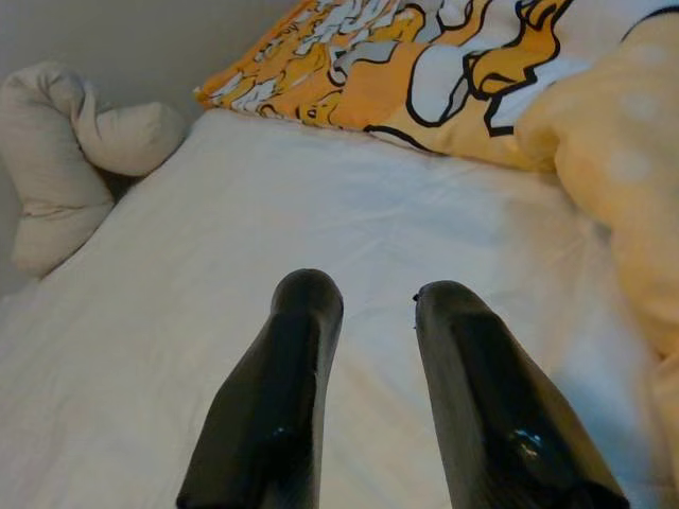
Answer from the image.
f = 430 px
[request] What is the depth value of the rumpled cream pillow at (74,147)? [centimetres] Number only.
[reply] 91.5
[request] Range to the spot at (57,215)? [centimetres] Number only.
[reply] 89.9
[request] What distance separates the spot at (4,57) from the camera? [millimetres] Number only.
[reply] 914
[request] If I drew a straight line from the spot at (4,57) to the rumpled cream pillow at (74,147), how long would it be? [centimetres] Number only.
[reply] 24.2
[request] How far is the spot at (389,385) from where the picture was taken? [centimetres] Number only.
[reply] 20.6
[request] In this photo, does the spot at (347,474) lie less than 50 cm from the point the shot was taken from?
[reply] Yes
